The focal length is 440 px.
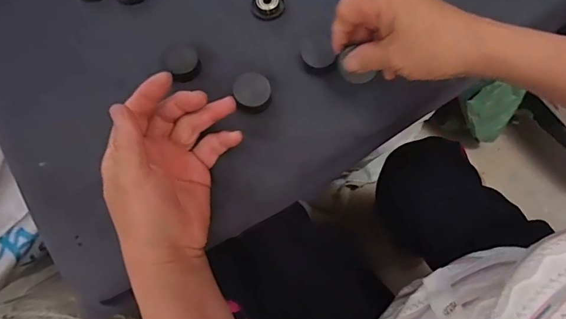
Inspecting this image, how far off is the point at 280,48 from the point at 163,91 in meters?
0.124

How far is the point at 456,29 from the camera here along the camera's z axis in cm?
27.9

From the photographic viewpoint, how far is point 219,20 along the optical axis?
1.457 feet

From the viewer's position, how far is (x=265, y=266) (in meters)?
0.490

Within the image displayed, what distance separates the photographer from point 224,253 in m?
0.475

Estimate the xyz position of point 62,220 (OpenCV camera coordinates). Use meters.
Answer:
(-0.174, 0.048, 0.373)

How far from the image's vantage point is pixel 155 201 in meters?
0.312

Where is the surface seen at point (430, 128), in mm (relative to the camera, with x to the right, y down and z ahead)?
(318, -67, 906)

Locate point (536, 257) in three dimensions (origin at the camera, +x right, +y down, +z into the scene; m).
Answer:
(0.155, 0.060, 0.254)

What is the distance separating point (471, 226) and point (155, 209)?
1.184 ft

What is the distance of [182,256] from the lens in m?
0.316

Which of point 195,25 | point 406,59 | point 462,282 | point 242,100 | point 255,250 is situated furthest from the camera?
point 255,250

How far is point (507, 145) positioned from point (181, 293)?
774 mm

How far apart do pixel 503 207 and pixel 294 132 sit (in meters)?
0.279

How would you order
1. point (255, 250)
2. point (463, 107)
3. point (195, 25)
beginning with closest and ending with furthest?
1. point (195, 25)
2. point (255, 250)
3. point (463, 107)

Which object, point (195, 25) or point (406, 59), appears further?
point (195, 25)

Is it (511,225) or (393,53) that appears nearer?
(393,53)

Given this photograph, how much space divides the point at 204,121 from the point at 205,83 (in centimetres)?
7.5

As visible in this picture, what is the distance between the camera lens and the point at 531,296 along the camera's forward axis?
0.233m

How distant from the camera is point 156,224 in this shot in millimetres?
309

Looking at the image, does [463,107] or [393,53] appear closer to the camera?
[393,53]

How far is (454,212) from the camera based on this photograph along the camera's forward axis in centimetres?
50.1

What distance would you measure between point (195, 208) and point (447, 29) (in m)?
0.223
